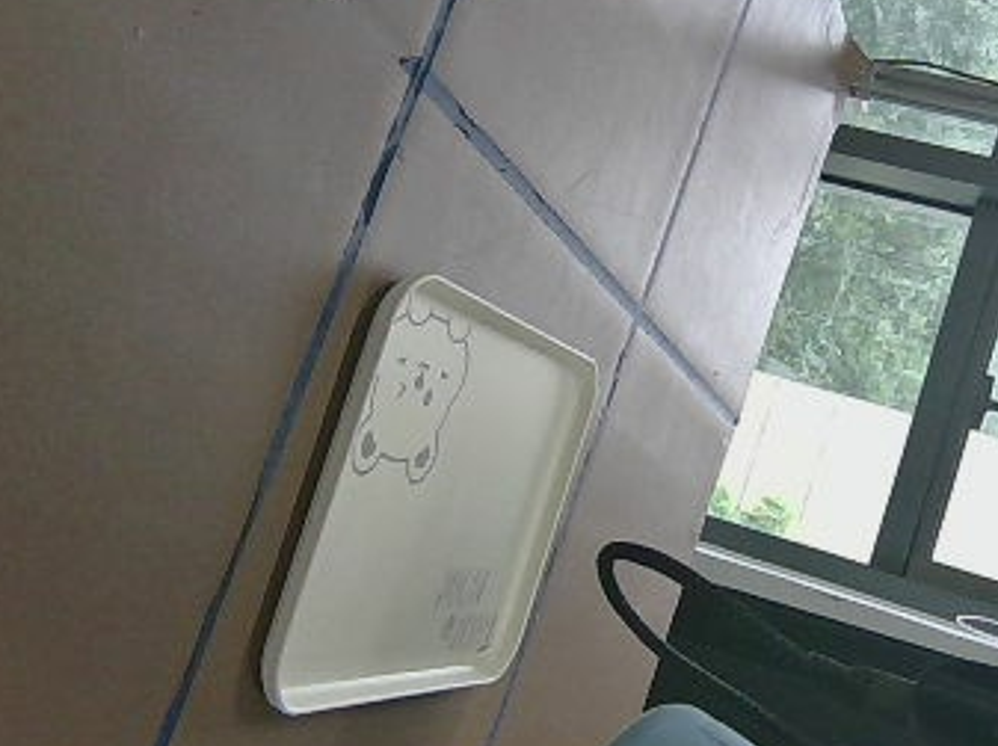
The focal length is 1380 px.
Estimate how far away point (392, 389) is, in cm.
68.1
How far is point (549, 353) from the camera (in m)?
0.864
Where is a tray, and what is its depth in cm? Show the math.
Position in the image: (457, 442)
Opposite edges: (372, 699), (499, 311)
Size in the image = √((499 − 372)² + (699 − 311)²) = 408 px
Actual size ≈ 22.4 cm
Distance = focal length × actual size / size in the image = 1380 × 22.4 / 408 = 75.8 cm
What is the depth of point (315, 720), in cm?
70.3
